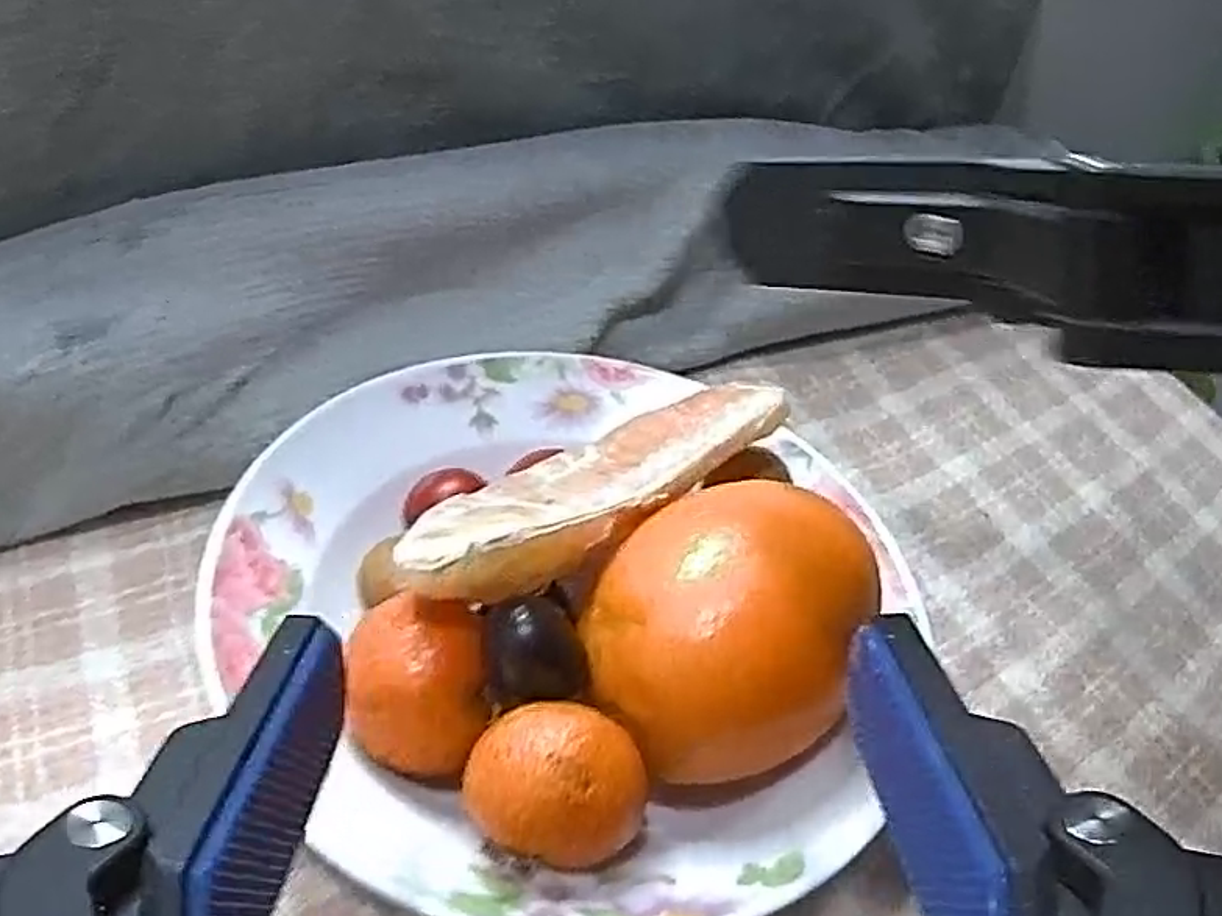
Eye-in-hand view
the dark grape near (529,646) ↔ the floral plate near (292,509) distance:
8.3 cm
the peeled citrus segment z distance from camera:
21.1 cm
